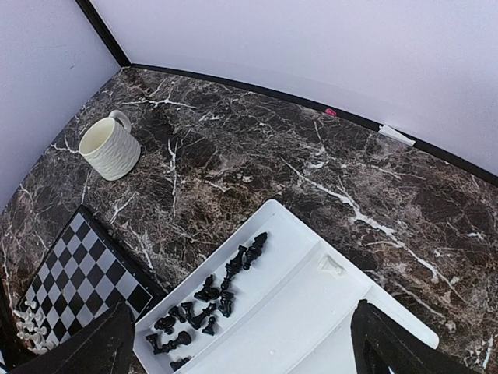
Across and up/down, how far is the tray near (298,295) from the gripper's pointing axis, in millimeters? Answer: 65 millimeters to the right / 154 millimeters down.
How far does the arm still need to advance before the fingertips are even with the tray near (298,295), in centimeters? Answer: Around 14.7 centimeters.
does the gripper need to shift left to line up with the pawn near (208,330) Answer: Yes.
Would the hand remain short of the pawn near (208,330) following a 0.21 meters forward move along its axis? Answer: No.
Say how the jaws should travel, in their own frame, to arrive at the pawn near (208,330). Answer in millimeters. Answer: 42 millimeters to the left / 194 millimeters down / 125 millimeters forward.
